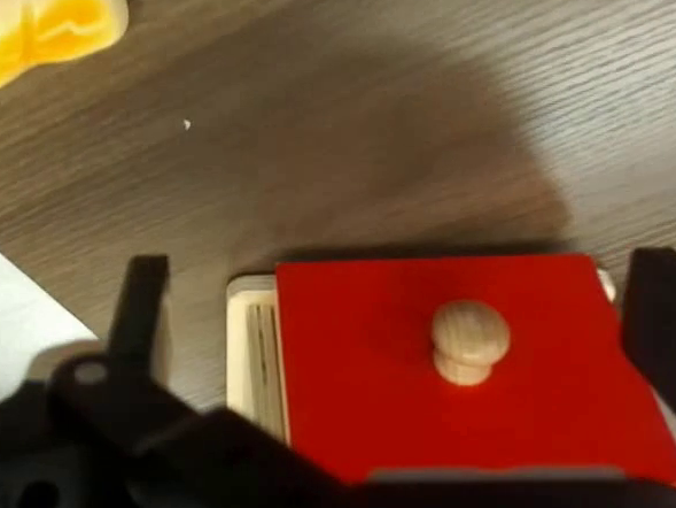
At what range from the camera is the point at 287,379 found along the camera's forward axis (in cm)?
28.0

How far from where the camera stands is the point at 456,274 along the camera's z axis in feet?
1.05

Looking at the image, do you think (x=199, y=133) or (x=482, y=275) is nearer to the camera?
(x=199, y=133)

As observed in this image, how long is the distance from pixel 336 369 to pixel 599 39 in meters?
0.14

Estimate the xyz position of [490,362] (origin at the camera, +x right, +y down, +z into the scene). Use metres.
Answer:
(0.048, 0.034, 0.279)

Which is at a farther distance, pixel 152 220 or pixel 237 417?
pixel 152 220

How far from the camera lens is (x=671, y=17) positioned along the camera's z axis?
0.27 meters

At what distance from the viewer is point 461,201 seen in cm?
31.5

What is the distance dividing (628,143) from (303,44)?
0.12 metres

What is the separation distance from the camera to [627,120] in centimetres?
29.4

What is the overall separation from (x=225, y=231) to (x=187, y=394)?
4.33 inches

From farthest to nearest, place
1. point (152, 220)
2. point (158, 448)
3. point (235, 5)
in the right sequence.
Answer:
1. point (152, 220)
2. point (235, 5)
3. point (158, 448)

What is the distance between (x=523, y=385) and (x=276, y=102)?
0.400ft

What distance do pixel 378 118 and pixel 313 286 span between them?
0.225 feet

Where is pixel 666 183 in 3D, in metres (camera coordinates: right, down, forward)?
(0.118, -0.026, 0.317)

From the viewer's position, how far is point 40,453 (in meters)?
0.11

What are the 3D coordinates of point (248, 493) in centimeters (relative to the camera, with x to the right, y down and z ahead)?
(-0.9, 2.4, 8.5)

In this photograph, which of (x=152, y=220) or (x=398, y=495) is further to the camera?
(x=152, y=220)

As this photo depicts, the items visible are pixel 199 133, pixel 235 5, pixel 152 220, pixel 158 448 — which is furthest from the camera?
pixel 152 220

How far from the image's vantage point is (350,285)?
31.4 cm

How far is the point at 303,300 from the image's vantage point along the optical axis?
12.12 inches

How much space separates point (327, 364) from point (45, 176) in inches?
4.67

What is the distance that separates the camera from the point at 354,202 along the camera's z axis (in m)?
0.31
